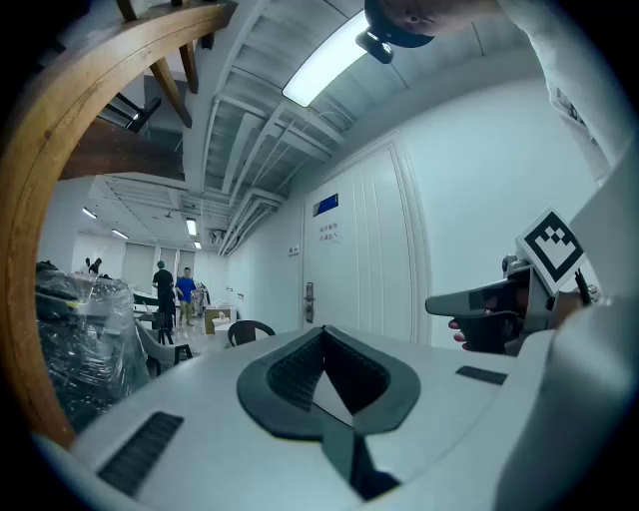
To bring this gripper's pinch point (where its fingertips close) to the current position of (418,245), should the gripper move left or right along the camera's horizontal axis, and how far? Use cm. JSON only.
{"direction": "right", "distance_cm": 49.6}

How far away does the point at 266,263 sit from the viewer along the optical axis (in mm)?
2253

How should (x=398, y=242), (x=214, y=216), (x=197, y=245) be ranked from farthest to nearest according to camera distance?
(x=197, y=245), (x=214, y=216), (x=398, y=242)

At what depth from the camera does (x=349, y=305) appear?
3.147ft

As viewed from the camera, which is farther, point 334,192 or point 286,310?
point 286,310

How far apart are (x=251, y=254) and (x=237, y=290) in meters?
1.487

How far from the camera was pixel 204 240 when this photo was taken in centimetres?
369.6

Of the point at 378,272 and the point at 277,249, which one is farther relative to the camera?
the point at 277,249

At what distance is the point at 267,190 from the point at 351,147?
134.6cm

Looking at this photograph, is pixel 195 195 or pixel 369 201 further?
pixel 195 195

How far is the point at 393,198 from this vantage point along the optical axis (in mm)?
826

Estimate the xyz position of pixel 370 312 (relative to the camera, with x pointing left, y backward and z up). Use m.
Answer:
(-0.302, -0.846, -0.356)

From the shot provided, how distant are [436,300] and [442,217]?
2.243 feet

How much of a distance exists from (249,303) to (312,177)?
263.8 cm

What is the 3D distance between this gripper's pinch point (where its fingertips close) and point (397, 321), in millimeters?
799

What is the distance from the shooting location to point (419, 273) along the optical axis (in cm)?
67.3

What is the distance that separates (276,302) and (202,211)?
226.7 cm

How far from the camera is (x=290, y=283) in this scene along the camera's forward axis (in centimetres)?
163.7

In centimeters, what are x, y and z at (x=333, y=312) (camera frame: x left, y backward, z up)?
(-9.7, -104.6, -42.9)

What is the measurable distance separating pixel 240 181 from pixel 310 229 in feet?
3.589

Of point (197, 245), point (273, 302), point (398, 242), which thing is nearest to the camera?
point (398, 242)

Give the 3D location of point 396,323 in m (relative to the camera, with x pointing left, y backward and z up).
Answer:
(-0.412, -0.721, -0.380)

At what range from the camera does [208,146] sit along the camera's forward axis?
42.94 inches

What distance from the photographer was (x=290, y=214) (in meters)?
1.843

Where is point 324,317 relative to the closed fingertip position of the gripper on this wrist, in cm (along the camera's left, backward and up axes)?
(-2.6, -98.8, -43.7)

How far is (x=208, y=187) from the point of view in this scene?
1.767 m

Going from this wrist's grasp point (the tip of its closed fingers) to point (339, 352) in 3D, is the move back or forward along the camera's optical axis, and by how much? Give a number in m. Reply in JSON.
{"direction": "back", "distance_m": 0.025}
